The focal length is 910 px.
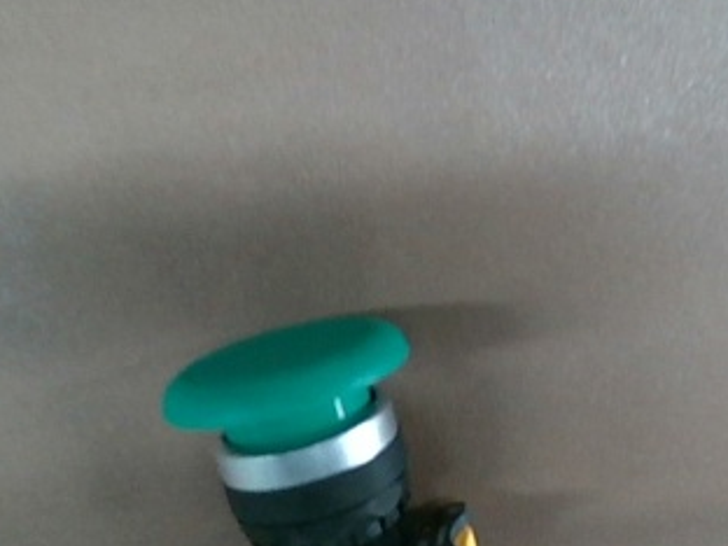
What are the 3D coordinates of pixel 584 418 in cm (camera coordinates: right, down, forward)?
(3.9, 2.6, 15.6)

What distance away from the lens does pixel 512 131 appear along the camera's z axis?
151mm

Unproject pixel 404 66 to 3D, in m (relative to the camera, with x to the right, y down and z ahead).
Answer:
(0.007, -0.033, 0.153)

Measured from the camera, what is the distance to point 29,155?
16.6 centimetres

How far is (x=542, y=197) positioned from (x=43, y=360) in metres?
0.09

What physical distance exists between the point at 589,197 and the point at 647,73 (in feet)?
0.07

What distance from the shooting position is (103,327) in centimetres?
16.8

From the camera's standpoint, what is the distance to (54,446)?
17.3 cm

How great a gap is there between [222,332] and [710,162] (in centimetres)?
8.9

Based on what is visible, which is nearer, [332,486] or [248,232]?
[332,486]

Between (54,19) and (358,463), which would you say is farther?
(54,19)

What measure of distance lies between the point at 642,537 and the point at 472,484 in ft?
0.11

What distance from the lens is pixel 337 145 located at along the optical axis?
0.16 m

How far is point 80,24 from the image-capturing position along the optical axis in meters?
0.16

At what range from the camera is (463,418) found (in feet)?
0.53

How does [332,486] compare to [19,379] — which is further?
[19,379]

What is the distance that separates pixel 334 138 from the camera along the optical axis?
0.16 meters

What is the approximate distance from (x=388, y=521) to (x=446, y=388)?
0.03m

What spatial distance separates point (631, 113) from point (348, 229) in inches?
2.02

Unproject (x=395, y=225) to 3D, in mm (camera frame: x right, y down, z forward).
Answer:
(6, -8, 157)

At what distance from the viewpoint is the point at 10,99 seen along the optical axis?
165mm
